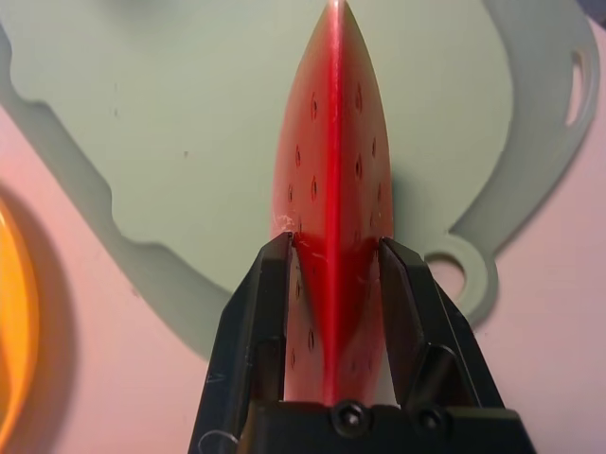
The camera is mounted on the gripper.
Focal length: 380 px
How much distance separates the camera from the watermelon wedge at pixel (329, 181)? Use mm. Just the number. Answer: 97
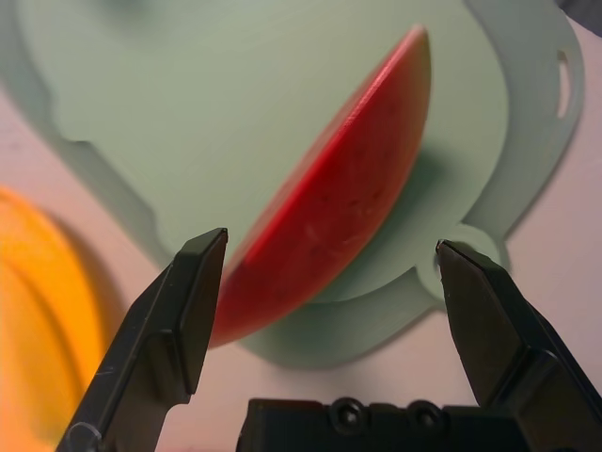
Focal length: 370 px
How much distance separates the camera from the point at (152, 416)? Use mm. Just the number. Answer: 81
